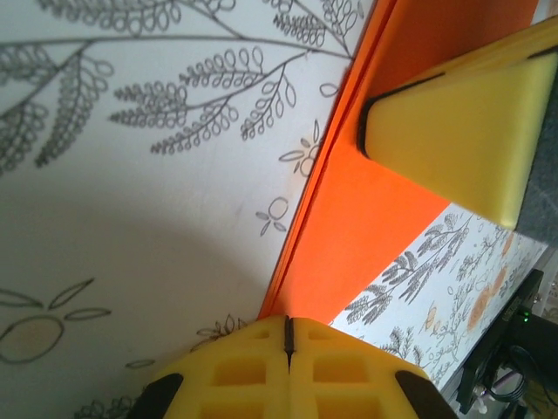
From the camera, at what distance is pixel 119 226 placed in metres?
0.057

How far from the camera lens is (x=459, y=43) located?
4.56 inches

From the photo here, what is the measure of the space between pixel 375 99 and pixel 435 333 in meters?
0.169

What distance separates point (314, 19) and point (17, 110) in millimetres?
57

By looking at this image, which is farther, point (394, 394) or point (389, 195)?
point (389, 195)

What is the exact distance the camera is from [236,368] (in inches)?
2.79

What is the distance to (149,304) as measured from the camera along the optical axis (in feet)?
0.215

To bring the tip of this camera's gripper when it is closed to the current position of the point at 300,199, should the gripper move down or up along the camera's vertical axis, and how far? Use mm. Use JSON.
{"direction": "up", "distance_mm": 37}

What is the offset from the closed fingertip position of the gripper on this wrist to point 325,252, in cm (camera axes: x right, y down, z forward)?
(1.1, -2.2, 0.6)

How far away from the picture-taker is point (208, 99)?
61mm

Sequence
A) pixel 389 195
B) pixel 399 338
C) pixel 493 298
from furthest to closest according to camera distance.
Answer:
pixel 493 298 → pixel 399 338 → pixel 389 195

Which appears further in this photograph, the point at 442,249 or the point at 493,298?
the point at 493,298

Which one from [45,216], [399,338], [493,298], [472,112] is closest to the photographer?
[45,216]

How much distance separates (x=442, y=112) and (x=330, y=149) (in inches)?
1.06

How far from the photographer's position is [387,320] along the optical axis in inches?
5.82

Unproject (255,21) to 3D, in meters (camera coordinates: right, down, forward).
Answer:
(-0.005, -0.035, 0.063)

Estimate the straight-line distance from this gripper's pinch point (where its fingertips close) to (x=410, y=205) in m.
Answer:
0.068

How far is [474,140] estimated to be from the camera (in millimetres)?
71

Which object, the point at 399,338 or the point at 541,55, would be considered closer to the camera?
the point at 541,55

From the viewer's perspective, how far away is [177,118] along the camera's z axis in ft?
0.191

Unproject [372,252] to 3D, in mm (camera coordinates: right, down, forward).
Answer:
(32, 15, 120)

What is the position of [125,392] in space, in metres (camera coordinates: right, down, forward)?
(-0.032, 0.037, 0.068)

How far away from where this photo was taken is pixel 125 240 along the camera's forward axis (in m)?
0.059

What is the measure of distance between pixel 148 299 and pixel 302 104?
5.3 cm

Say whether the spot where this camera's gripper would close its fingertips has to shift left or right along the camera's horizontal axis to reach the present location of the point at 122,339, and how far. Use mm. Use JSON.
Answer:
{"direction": "left", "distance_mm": 32}
